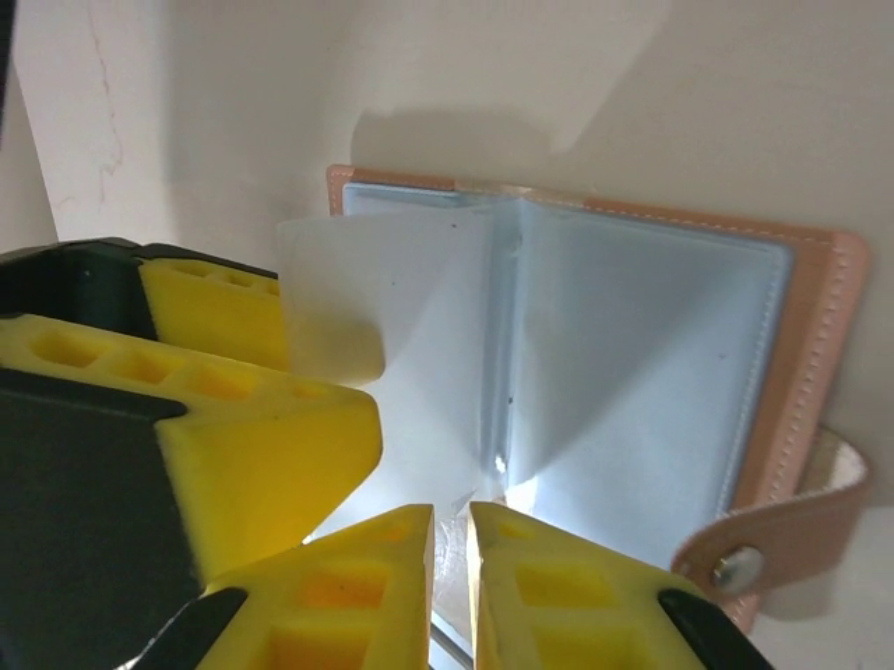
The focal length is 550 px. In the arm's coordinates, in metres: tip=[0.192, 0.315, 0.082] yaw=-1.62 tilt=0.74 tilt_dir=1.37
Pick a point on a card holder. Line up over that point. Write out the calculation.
Card holder: pixel (657, 363)
Spot straight below the gripper: (617, 406)
Offset right in the picture ≈ 0.008 m
Offset up in the picture ≈ 0.014 m
Picture right, in the arm's axes = (cos(yaw), sin(yaw)) = (cos(-1.62), sin(-1.62)) = (-0.049, -0.999)
Picture up, in the arm's axes = (-sin(yaw), cos(yaw)) = (0.999, -0.049)
Move = offset right × picture right + offset up × picture up = 0.008 × (-0.049, -0.999) + 0.014 × (0.999, -0.049) = (0.014, -0.009) m
New position = tip + move = (0.192, 0.315) + (0.014, -0.009) = (0.206, 0.306) m
Distance to move = √(0.014² + (-0.009)²) = 0.017 m
Lined up before the move (within 0.02 m)? 0.017 < 0.02, so yes
